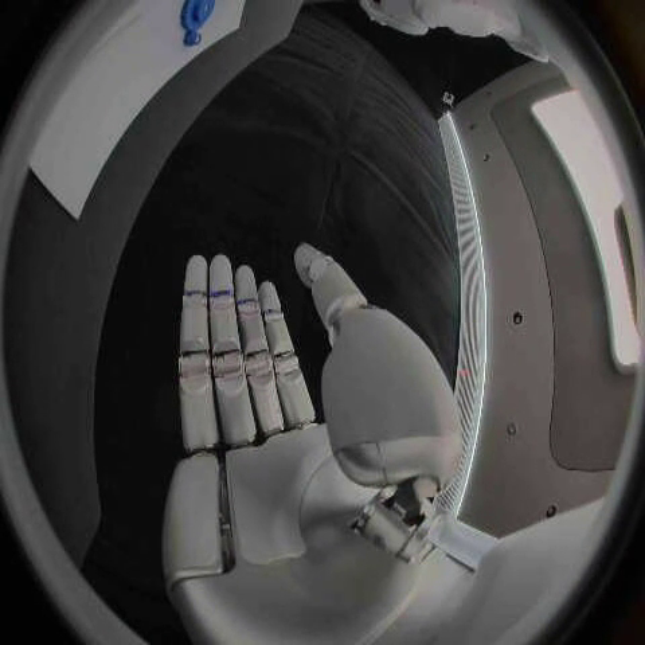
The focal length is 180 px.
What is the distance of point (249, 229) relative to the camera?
0.546 metres

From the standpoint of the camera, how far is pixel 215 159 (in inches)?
19.58

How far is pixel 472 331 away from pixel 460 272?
0.388m

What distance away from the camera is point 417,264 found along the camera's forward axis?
2.935ft

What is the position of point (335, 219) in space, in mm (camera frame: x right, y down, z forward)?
(73, -334, 696)

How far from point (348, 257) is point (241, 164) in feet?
1.675

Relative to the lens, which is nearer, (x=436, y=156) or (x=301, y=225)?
(x=301, y=225)

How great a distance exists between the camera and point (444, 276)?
3.305 feet

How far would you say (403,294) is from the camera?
2.689ft

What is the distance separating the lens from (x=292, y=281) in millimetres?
594

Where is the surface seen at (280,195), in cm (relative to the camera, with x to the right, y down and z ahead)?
(-13.8, -37.4, 60.3)

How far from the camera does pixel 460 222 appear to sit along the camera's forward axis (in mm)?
1212

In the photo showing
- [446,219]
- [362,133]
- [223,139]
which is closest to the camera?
[223,139]

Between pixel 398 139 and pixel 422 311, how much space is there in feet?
3.507

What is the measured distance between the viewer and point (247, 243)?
1.773ft

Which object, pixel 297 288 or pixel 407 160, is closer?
pixel 297 288

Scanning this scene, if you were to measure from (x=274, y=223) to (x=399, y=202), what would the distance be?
0.754 meters

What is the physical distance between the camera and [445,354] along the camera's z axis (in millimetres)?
927

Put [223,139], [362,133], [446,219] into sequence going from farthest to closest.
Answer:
[446,219], [362,133], [223,139]

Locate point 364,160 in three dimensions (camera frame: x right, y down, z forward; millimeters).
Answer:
(257, -701, 820)

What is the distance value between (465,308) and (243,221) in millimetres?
1405

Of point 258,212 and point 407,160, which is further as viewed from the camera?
point 407,160

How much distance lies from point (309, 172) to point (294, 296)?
0.443m
